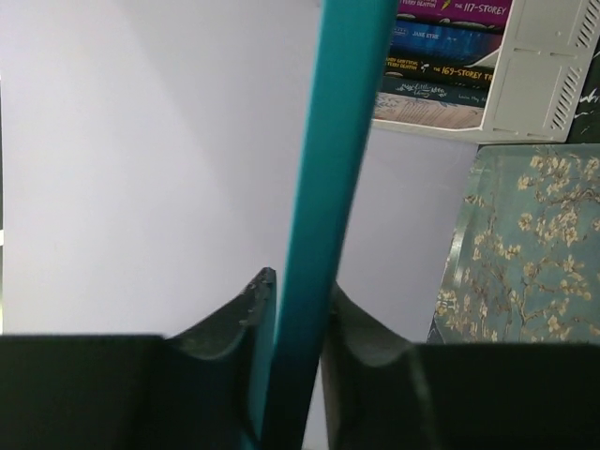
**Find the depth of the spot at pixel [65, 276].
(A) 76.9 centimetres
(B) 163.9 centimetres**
(A) 76.9 centimetres

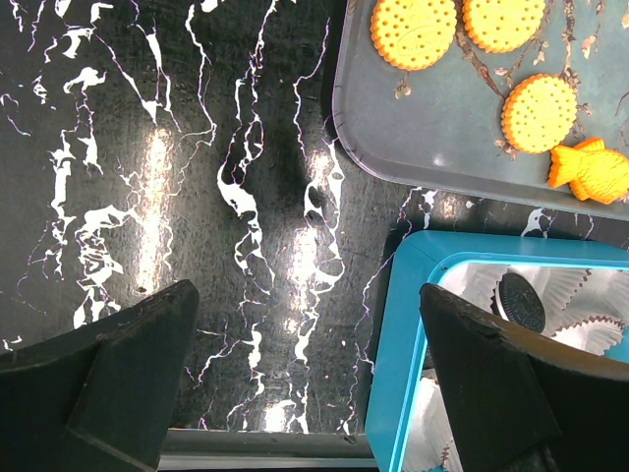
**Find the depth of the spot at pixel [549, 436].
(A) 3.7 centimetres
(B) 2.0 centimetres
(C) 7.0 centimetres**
(C) 7.0 centimetres

